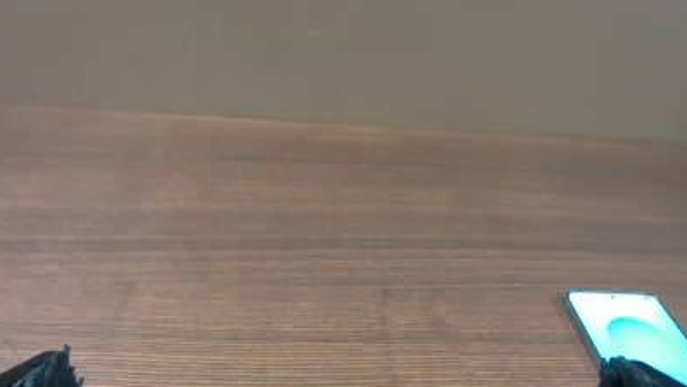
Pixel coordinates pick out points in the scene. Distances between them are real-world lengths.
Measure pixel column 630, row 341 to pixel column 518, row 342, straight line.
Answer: approx 2.9 inches
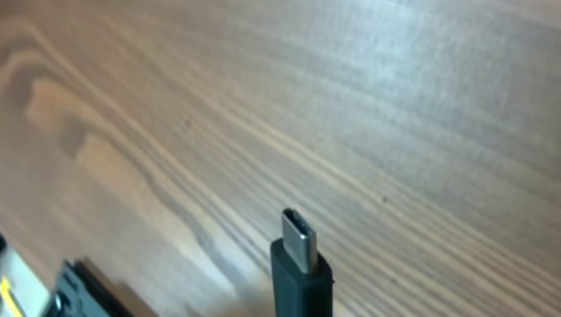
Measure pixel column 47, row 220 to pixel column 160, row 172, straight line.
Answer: approx 7.2 inches
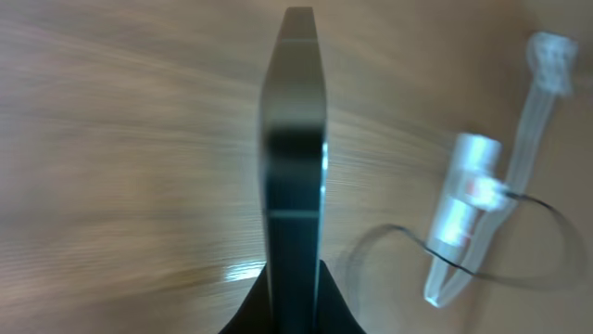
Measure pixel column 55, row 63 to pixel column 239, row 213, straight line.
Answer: approx 5.7 inches
